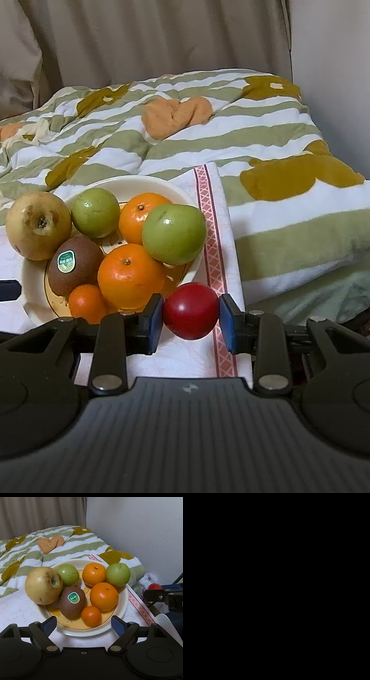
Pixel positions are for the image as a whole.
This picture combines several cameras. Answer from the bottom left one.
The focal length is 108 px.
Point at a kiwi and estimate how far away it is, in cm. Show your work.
Location: (72, 602)
Opposite edges: (68, 617), (75, 586)
Size in pixels = √((75 − 68)² + (617 − 586)²) = 32 px
Real size ≈ 5.9 cm
Depth = focal length × real size ÷ size in pixels = 108 × 5.9 ÷ 32 = 19.9 cm
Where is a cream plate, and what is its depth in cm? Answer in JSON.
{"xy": [124, 599], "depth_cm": 20.7}
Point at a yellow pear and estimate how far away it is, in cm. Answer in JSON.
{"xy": [43, 585], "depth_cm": 16.2}
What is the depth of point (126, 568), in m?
0.200
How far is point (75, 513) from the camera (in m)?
1.067
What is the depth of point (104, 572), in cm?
22.9
